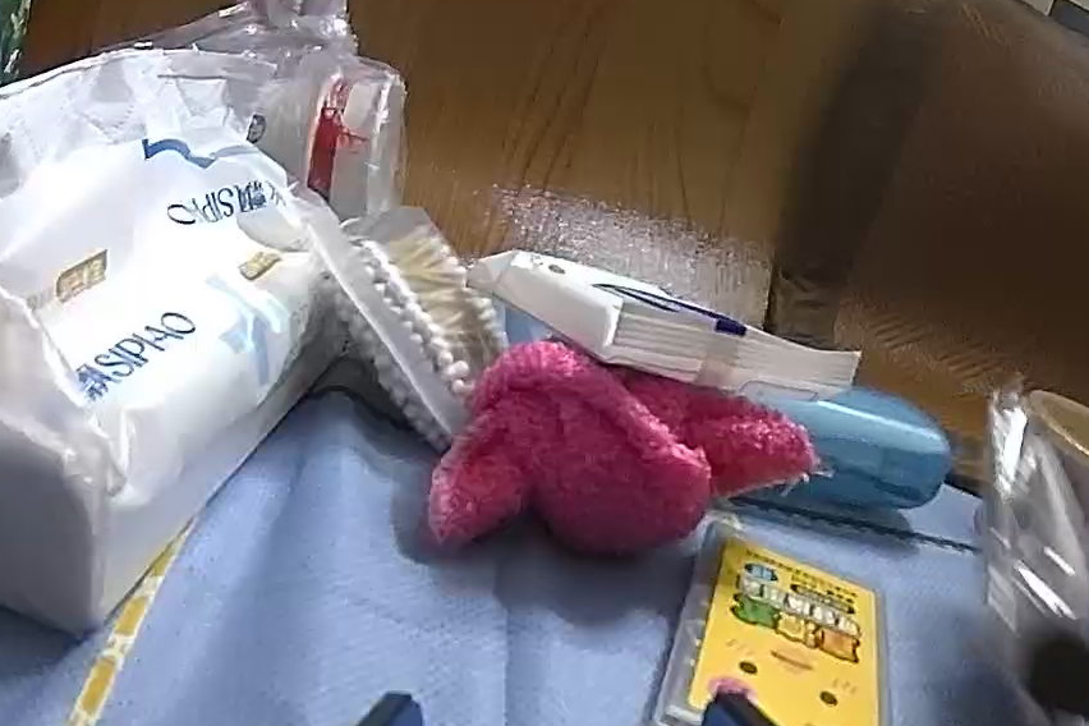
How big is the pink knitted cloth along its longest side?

Roughly 9.1 centimetres

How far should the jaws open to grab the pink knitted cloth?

Roughly 4.6 centimetres

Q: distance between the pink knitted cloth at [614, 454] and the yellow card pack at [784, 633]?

Roughly 6.0 centimetres

